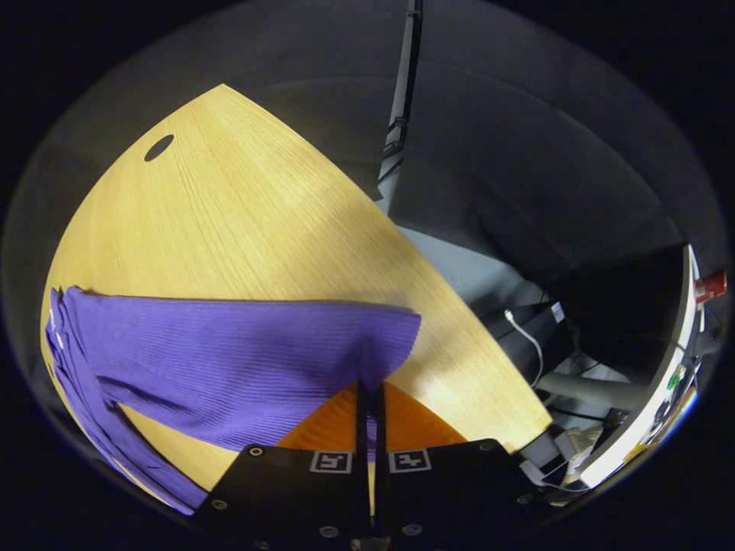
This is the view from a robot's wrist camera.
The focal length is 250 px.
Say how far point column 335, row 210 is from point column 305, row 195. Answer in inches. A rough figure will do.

1

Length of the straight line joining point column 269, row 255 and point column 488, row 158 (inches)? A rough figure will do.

22

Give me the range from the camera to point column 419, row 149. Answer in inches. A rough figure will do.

23

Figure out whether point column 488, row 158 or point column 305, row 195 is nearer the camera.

point column 305, row 195

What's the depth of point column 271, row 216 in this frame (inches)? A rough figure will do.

6

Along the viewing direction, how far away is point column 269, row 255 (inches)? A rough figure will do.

6

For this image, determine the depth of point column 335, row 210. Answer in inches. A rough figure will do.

6

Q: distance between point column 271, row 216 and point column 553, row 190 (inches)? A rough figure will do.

23

